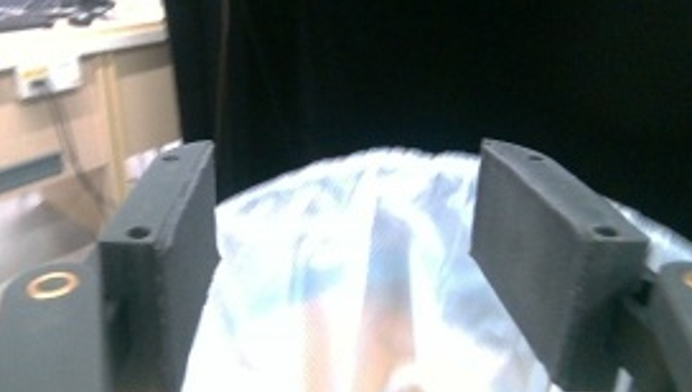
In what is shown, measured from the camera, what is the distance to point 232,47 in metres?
1.410

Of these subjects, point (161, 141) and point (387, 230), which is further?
point (161, 141)

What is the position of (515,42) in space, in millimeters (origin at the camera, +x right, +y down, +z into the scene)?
(333, -307, 1112)

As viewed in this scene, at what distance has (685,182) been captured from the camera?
3.377 ft

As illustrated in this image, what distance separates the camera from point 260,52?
1465 millimetres

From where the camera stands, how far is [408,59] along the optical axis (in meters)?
1.277

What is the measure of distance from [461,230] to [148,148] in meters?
1.575

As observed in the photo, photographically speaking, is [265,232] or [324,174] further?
[324,174]

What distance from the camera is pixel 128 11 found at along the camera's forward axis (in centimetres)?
167.4

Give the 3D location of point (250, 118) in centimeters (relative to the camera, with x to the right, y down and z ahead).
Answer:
(-27.3, -22.1, 154.5)

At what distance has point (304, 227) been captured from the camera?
31.1cm

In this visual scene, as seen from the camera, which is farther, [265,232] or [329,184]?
[329,184]

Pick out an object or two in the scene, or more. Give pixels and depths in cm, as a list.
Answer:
- bag (387, 268): 32.0 cm

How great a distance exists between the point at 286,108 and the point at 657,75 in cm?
91.6

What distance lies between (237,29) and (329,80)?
0.904 feet

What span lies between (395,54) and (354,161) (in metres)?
1.013

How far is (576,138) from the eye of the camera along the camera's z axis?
1.110 meters

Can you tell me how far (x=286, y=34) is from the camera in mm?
1466
